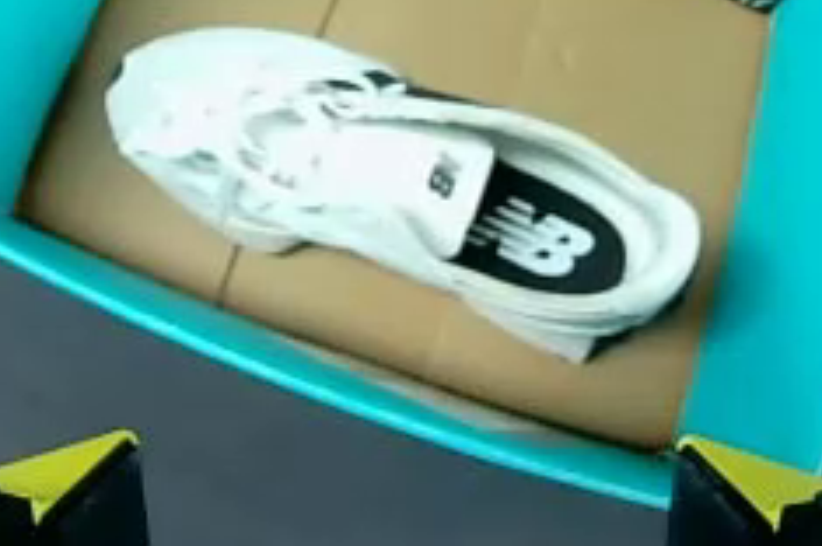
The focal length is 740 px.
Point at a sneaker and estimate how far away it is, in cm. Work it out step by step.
Position in the image: (285, 141)
Endpoints: (371, 259), (432, 92)
Size in pixels = √((432 − 371)² + (259 − 92)²) = 178 px
Real size ≈ 7.3 cm
Depth = focal length × real size / size in pixels = 740 × 7.3 / 178 = 30.3 cm
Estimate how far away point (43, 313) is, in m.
0.387
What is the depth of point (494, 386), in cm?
37.2
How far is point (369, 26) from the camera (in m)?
0.410
